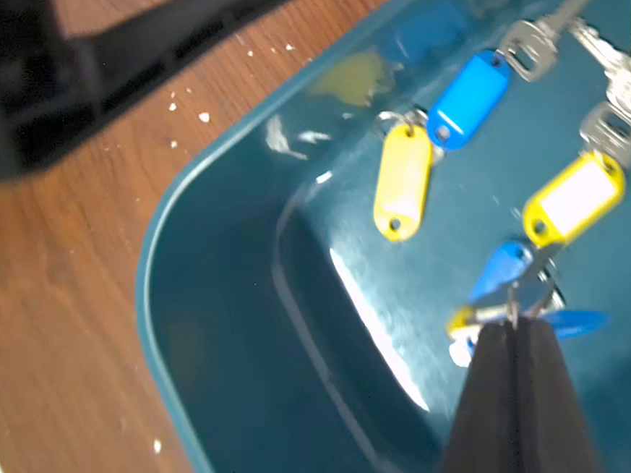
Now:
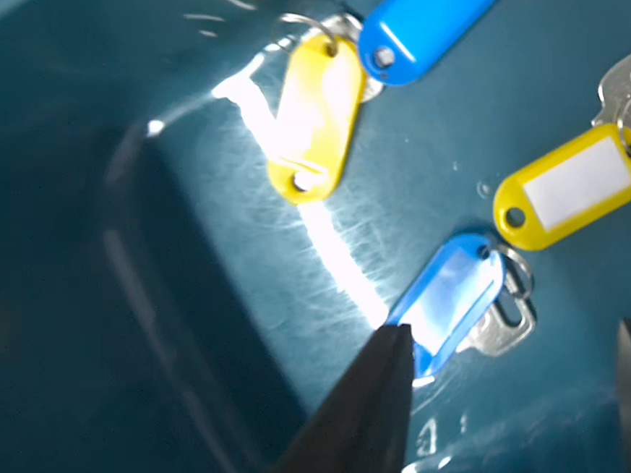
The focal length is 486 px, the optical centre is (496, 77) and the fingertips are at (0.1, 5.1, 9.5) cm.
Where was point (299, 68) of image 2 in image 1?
[390, 148]
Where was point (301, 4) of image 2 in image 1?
[389, 106]
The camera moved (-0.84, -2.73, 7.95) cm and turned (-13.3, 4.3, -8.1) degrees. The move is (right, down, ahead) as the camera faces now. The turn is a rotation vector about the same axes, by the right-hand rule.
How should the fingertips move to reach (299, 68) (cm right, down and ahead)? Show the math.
Same point in image 1: (390, 148)
Lens distortion: small, but non-square pixels can throw off triangulation
Depth by eye ≈ 14.4 cm
Right of the camera = (x − centre x) × depth / focal length = (299 − 496) × 14.4 / 486 = -5.8 cm
Down from the camera = (y − centre y) × depth / focal length = (68 − 77) × 14.4 / 486 = -0.3 cm
From the fingertips = (right, down, depth) − fingertips = (-5.8, -0.3, 14.4) − (0.1, 5.1, 9.5) = (-5.9, -5.4, 4.9) cm
Would the fingertips close on that exact spot? no
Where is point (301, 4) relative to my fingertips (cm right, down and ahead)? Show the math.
Same point in image 1: (389, 106)
Lens distortion: small
With the camera's turn undone = (389, 106) rotated by (13.3, -4.3, 8.1) degrees = (353, -27)
Disparity in x = 353 − 301 = 52 px
Pixels from centre = 353 − 496 = -143 px
Depth = (focal length × move right − pixels from centre × move ahead) / disparity = (486 × (-0.84) − (-143) × 7.95) / 52 = (-408.24 − (-1136.85)) / 52 = 728.61 / 52 = 14.0 cm
Right of the camera = (x − centre x) × depth / focal length = (301 − 496) × 14.0 / 486 = -5.6 cm
Down from the camera = (y − centre y) × depth / focal length = (4 − 77) × 14.0 / 486 = -2.1 cm
From the fingertips = (right, down, depth) − fingertips = (-5.6, -2.1, 14.0) − (0.1, 5.1, 9.5) = (-5.7, -7.2, 4.5) cm
Would the fingertips close on that exact spot? no
